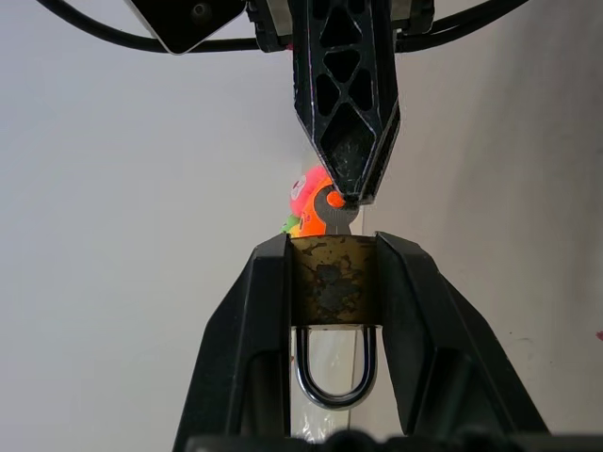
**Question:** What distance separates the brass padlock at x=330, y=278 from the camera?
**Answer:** Roughly 3.5 inches.

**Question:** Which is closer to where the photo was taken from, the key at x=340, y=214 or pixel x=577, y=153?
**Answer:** The key at x=340, y=214.

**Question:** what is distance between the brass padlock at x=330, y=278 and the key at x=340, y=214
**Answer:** Roughly 0.7 inches.

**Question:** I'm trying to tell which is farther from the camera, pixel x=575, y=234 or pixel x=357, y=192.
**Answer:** Pixel x=575, y=234.

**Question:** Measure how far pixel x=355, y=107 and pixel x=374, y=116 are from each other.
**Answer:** Roughly 0.2 inches.

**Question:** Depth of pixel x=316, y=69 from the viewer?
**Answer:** Roughly 3.6 inches.

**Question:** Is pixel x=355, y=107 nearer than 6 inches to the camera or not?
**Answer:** Yes.

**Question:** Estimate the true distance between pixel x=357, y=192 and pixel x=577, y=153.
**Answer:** Roughly 4.9 inches.

